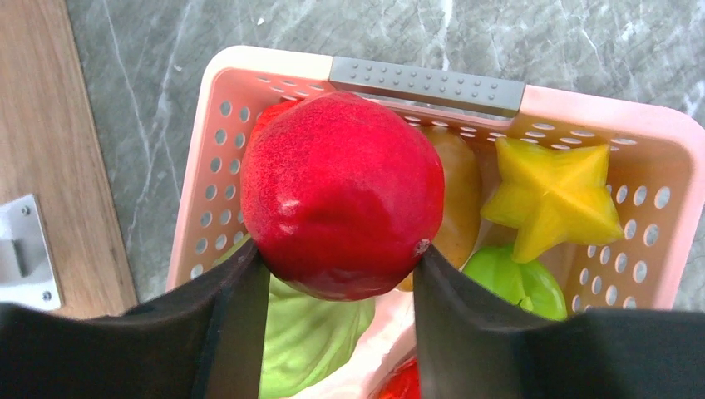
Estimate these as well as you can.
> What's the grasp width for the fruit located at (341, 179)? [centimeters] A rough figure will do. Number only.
6
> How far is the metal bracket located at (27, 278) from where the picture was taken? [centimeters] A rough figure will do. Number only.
31
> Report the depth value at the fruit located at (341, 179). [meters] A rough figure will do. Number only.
0.10
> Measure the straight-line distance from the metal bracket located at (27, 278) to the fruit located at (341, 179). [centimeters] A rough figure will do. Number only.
36
